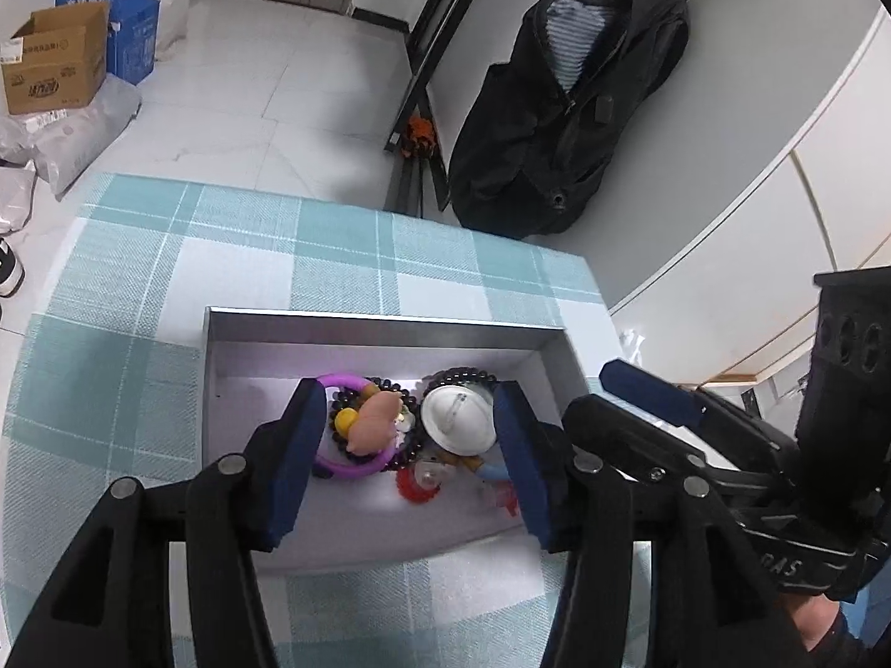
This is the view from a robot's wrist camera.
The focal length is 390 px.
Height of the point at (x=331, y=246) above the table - 0.000 m.
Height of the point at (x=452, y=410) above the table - 0.022 m.
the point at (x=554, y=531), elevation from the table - 0.128 m.
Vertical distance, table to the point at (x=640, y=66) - 0.194 m.
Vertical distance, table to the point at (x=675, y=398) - 0.099 m.
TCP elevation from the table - 0.073 m.
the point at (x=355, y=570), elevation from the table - 0.000 m.
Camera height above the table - 0.190 m.
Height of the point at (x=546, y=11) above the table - 0.183 m.
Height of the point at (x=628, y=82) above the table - 0.167 m.
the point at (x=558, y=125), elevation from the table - 0.064 m.
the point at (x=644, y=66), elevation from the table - 0.197 m.
